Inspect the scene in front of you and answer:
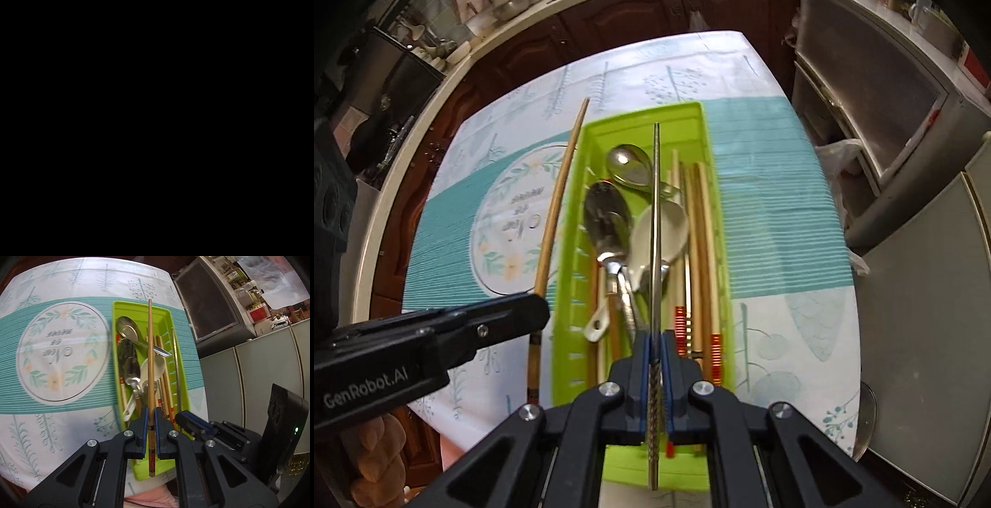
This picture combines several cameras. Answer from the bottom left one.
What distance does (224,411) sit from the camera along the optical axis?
0.517 m

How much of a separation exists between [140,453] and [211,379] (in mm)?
619

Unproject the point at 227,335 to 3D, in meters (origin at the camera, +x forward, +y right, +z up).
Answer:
(0.485, 0.376, 0.211)

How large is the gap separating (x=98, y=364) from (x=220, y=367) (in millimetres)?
566

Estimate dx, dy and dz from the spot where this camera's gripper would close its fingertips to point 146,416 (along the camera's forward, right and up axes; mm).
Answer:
(-25, -5, -1)

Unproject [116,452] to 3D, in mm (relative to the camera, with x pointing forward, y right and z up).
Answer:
(59, -21, -45)

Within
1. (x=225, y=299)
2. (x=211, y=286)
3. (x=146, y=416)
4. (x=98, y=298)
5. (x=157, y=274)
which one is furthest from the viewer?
(x=211, y=286)

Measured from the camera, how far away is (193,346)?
0.984ft

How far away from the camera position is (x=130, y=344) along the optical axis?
17.9 centimetres

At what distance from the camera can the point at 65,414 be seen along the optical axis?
5.78 inches

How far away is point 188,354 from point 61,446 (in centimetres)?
33.6

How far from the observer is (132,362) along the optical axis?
0.178 meters

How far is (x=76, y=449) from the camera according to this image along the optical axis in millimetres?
142

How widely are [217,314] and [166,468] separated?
2.189ft

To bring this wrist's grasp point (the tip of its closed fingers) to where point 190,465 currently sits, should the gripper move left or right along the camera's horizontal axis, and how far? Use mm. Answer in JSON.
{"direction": "right", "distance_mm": 21}

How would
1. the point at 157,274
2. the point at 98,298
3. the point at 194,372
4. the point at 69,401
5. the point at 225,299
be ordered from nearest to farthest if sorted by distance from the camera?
the point at 69,401 < the point at 98,298 < the point at 194,372 < the point at 157,274 < the point at 225,299

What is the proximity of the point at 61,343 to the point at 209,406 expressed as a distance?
692mm

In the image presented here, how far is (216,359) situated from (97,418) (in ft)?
1.971

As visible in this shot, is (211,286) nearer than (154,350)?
No

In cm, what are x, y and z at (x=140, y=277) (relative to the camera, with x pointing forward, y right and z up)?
(26.6, -3.6, 30.5)

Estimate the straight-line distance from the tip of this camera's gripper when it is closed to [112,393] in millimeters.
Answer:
88

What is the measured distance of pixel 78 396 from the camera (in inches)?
6.40

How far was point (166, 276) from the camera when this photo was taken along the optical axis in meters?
0.326

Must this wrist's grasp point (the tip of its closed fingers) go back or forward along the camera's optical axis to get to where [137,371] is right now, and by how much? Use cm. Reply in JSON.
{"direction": "forward", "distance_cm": 5.4}

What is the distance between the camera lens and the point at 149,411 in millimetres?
121

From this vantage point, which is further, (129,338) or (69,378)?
(129,338)

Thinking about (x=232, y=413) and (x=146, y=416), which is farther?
(x=232, y=413)
